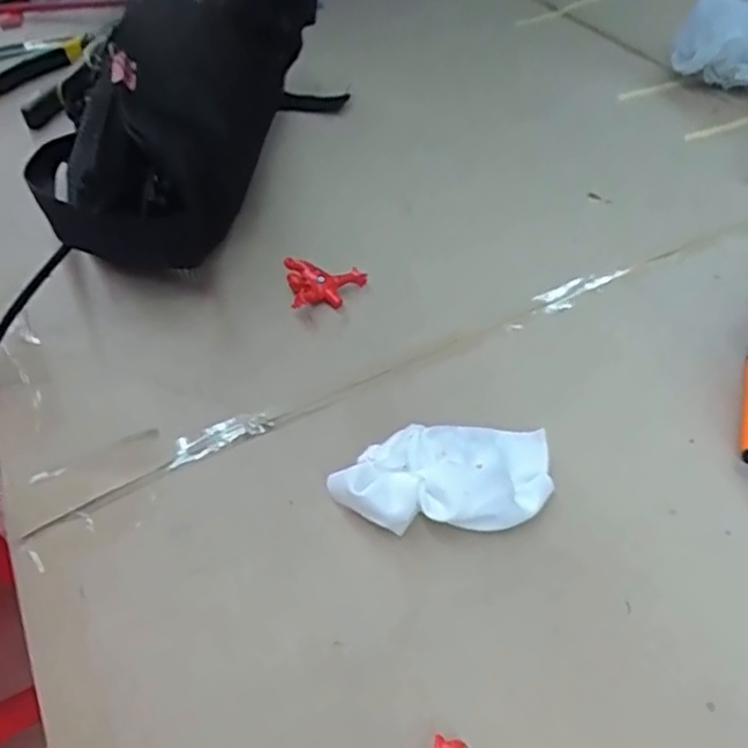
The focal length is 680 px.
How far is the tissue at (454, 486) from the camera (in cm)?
30.6
